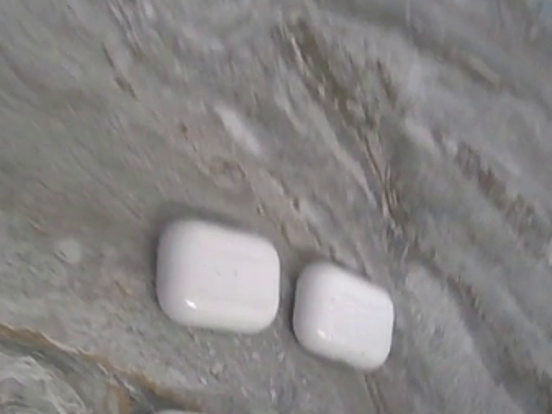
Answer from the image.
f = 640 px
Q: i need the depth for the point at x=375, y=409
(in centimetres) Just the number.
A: 34
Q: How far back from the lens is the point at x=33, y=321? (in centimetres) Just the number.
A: 22
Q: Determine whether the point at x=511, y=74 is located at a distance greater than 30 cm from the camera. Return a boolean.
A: true
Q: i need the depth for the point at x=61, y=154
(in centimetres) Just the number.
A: 25
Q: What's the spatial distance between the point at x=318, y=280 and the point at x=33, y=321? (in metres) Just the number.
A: 0.14
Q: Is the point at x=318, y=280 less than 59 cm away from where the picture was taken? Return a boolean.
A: true
